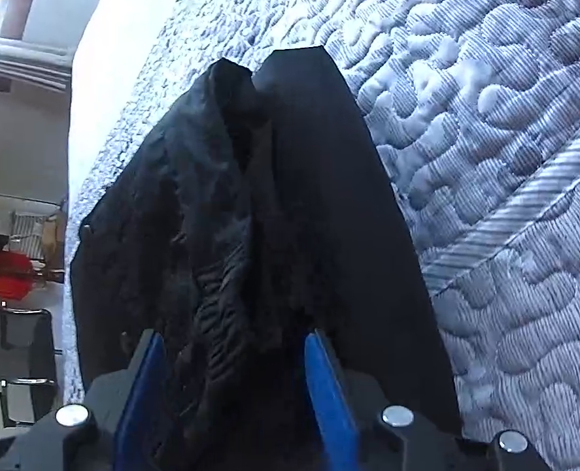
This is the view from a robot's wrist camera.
Tell which is farther away: the point at (10, 250) or the point at (83, 99). -> the point at (10, 250)
What's the depth to the point at (294, 32), in inches? -> 11.1 in
How far is the point at (421, 223) located from the point at (83, 99), in inches? -> 50.9 in
Estimate the distance between the camera and the point at (483, 74). (Unit: inches) -> 6.6 in
Would you say the point at (57, 78) or the point at (421, 223) is farther from the camera? -> the point at (57, 78)
Please tell me the depth of the point at (469, 93) as seen from the camera. (Unit: inches) -> 6.9 in
Give me the direct distance from the point at (469, 93) to the point at (294, 32). (Unit: inches) -> 6.4 in
